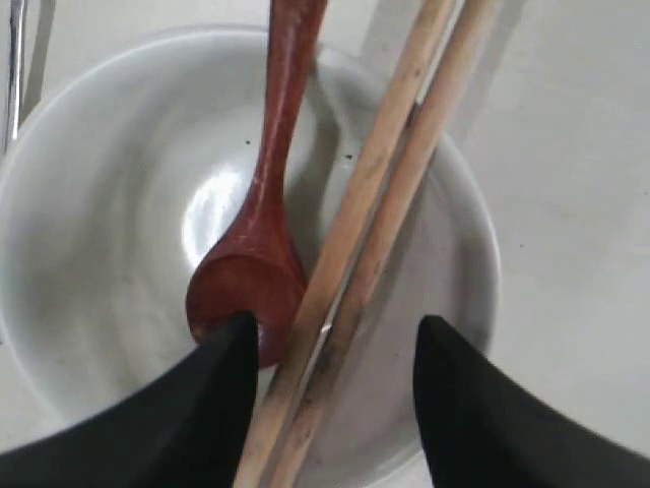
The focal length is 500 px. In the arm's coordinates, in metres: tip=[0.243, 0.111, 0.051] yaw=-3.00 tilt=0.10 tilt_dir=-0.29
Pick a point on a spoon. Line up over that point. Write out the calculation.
Spoon: at (254, 276)
Where the gripper would land: (334, 334)
Error right in the picture: about -0.025 m
Error up in the picture: about 0.008 m
Picture right, in the arm's axes = (cos(yaw), sin(yaw)) = (cos(-3.00), sin(-3.00)) = (-0.990, -0.141)
Picture up, in the arm's axes = (-sin(yaw), cos(yaw)) = (0.141, -0.990)
Move = error right * picture right + error up * picture up = -0.025 * (-0.990, -0.141) + 0.008 * (0.141, -0.990) = (0.026, -0.004) m
New position = tip + move = (0.243, 0.111) + (0.026, -0.004) = (0.269, 0.107) m
Distance to move = sqrt(0.026^2 + (-0.004)^2) = 0.026 m
Lined up before the move (within 0.02 m)? 0.026 >= 0.02, so no
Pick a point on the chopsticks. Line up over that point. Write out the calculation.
Chopsticks: at (391, 193)
Where the gripper would land: (334, 334)
Error right in the picture: about 0.013 m
Error up in the picture: about 0.039 m
Picture right, in the arm's axes = (cos(yaw), sin(yaw)) = (cos(-3.00), sin(-3.00)) = (-0.990, -0.141)
Picture up, in the arm's axes = (-sin(yaw), cos(yaw)) = (0.141, -0.990)
Move = error right * picture right + error up * picture up = 0.013 * (-0.990, -0.141) + 0.039 * (0.141, -0.990) = (-0.007, -0.040) m
New position = tip + move = (0.243, 0.111) + (-0.007, -0.040) = (0.236, 0.071) m
Distance to move = sqrt((-0.007)^2 + (-0.040)^2) = 0.041 m
Lined up before the move (within 0.02 m)? 0.041 >= 0.02, so no
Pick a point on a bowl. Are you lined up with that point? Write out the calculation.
Bowl: at (91, 203)
Where the gripper would land: (334, 334)
Error right in the picture: about -0.073 m
Error up in the picture: about 0.029 m
Picture right, in the arm's axes = (cos(yaw), sin(yaw)) = (cos(-3.00), sin(-3.00)) = (-0.990, -0.141)
Picture up, in the arm's axes = (-sin(yaw), cos(yaw)) = (0.141, -0.990)
Move = error right * picture right + error up * picture up = -0.073 * (-0.990, -0.141) + 0.029 * (0.141, -0.990) = (0.076, -0.018) m
New position = tip + move = (0.243, 0.111) + (0.076, -0.018) = (0.319, 0.093) m
Distance to move = sqrt(0.076^2 + (-0.018)^2) = 0.078 m
Lined up (within 0.02 m)? 0.078 >= 0.02, so no
